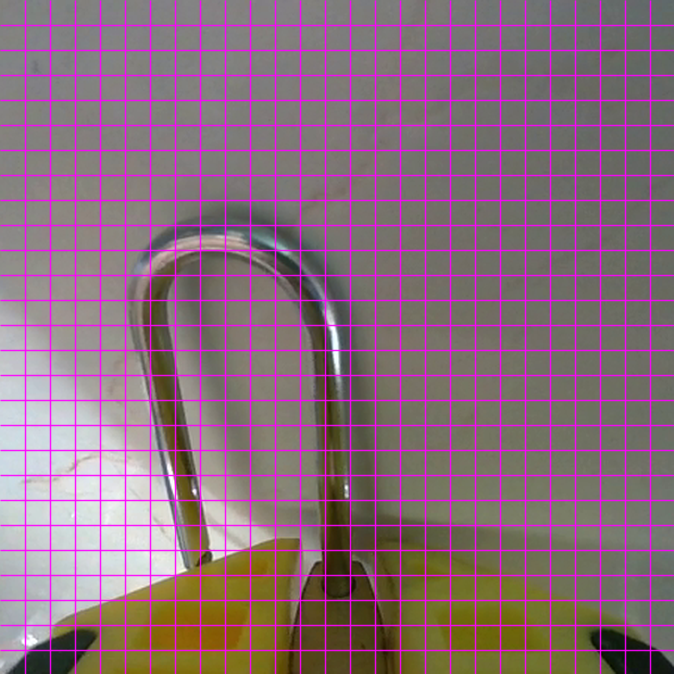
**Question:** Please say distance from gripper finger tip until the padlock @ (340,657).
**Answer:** 2cm

